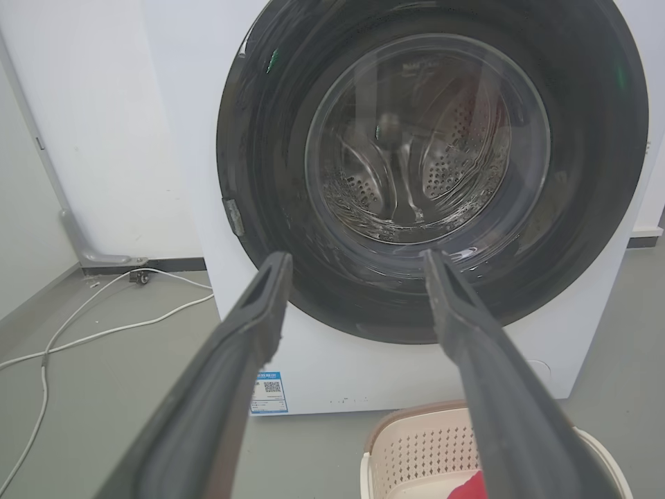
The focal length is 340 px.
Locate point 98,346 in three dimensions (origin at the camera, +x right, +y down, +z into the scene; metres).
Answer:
(-0.601, 0.248, 0.926)

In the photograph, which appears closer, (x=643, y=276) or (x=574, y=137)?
(x=574, y=137)

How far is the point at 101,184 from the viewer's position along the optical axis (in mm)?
1070

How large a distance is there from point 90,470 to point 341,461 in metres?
0.448

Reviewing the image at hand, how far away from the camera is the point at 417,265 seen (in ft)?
1.619

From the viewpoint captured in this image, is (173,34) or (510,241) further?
(510,241)

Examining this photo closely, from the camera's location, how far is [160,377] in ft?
2.660

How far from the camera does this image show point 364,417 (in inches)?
25.56

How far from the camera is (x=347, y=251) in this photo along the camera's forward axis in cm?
49.4

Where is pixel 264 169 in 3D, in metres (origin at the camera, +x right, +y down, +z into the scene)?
(-0.078, -0.094, 0.404)

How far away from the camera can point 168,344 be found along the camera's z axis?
2.978 ft

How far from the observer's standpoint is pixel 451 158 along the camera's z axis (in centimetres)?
45.5

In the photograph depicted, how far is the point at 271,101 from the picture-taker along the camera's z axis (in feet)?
1.206

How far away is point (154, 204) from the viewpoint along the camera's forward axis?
1.096 m

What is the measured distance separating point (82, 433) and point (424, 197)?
0.793 m

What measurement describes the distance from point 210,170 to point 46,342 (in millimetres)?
875

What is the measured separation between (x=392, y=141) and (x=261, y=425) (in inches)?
22.47

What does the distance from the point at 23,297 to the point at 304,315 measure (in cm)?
93.0

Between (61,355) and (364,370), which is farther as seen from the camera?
(61,355)

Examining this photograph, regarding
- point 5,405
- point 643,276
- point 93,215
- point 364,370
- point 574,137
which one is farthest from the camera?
point 93,215

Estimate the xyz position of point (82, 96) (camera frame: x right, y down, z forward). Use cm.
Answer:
(-67.4, -41.4, 94.8)

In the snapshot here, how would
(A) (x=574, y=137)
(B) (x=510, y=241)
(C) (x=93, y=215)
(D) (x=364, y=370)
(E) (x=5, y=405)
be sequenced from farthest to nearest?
1. (C) (x=93, y=215)
2. (E) (x=5, y=405)
3. (D) (x=364, y=370)
4. (B) (x=510, y=241)
5. (A) (x=574, y=137)

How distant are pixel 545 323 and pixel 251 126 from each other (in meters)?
0.519
